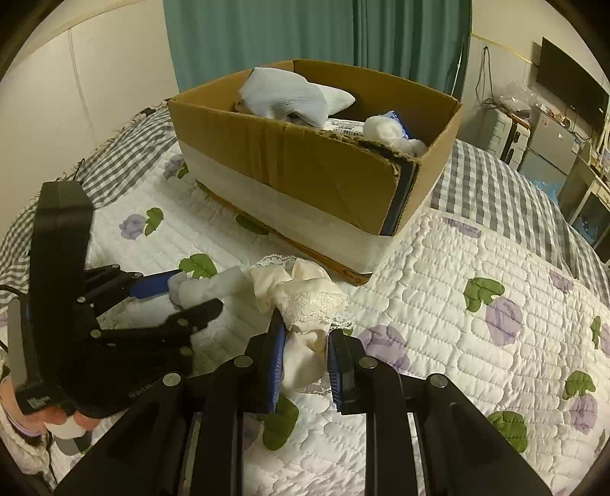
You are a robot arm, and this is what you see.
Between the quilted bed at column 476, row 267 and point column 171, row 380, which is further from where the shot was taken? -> the quilted bed at column 476, row 267
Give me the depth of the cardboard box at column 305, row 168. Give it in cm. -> 11.1 cm
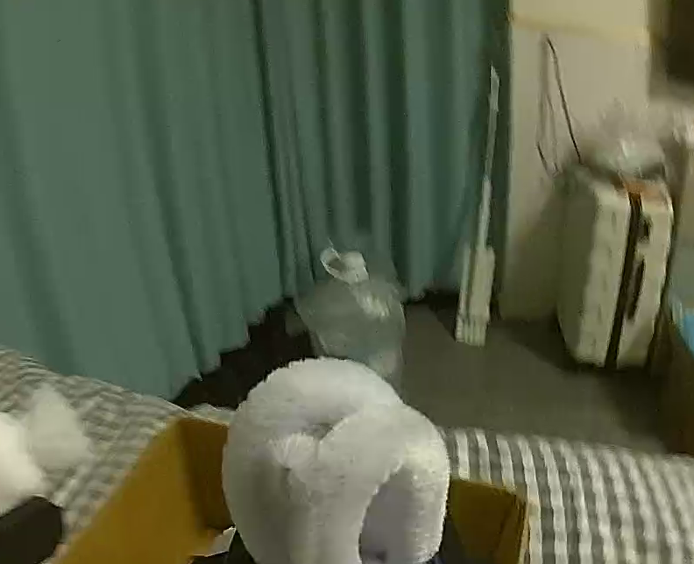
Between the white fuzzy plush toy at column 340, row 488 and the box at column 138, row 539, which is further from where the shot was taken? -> the box
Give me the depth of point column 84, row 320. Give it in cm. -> 110.8 cm
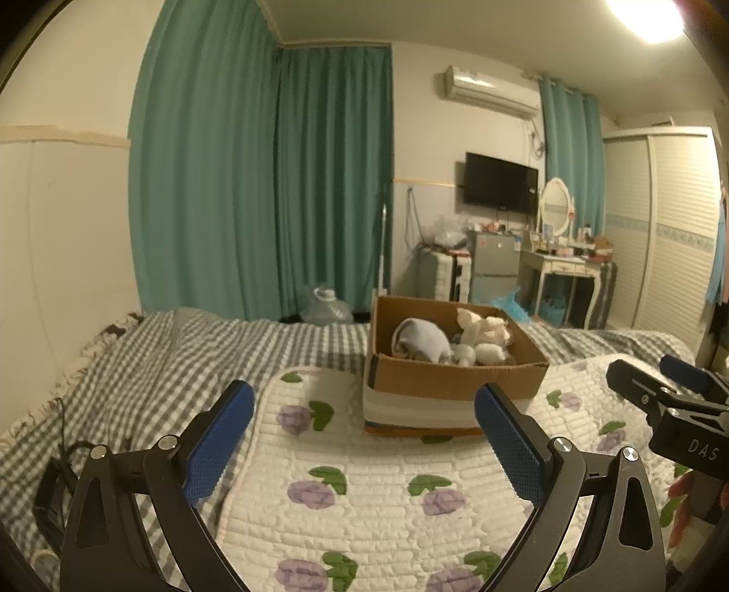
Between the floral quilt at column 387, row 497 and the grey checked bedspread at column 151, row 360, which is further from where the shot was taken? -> the grey checked bedspread
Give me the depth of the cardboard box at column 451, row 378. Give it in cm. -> 26.7 cm
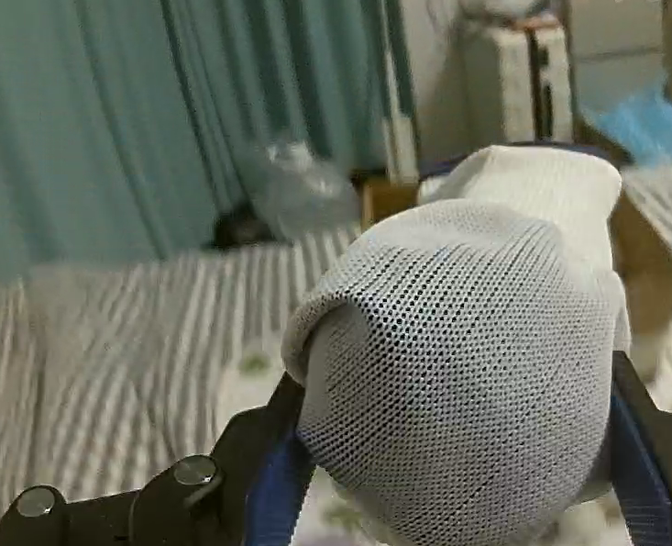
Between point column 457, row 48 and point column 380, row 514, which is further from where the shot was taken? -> point column 457, row 48
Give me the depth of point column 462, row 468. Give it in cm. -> 8.6 cm
